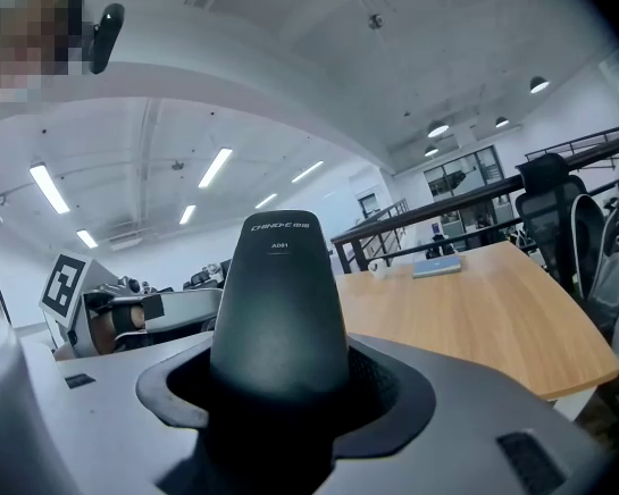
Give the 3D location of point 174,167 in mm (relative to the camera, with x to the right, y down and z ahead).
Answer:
(-2052, -1256, 2021)

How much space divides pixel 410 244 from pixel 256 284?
13.128ft

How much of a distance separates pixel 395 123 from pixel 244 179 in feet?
14.76

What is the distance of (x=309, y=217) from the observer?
115 millimetres

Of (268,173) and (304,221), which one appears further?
(268,173)

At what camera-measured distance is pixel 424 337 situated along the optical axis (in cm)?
40.0

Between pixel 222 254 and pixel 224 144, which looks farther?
pixel 222 254

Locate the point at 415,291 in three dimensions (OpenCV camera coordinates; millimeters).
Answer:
(432, 176, 645)

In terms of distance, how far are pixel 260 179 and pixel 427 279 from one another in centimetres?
559.5

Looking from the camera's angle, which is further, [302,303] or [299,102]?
[299,102]

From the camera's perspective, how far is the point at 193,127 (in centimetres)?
227.4

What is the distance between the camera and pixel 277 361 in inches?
2.64

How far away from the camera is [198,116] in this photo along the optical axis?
2106 mm

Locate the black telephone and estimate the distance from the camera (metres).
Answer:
(276, 296), 0.085 metres

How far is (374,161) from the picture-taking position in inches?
154.43

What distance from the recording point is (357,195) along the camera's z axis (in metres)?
5.36

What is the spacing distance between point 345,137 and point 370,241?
1512 millimetres

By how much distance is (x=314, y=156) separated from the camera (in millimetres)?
5048
